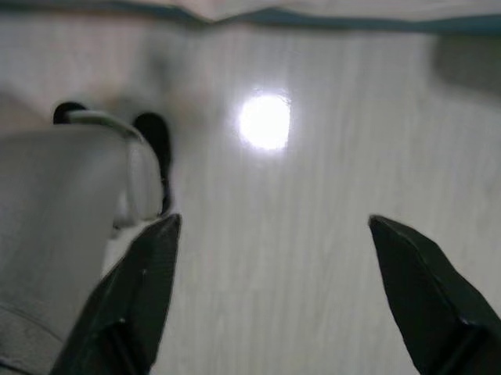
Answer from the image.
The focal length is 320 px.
grip width for the ceiling light - 9.4 cm
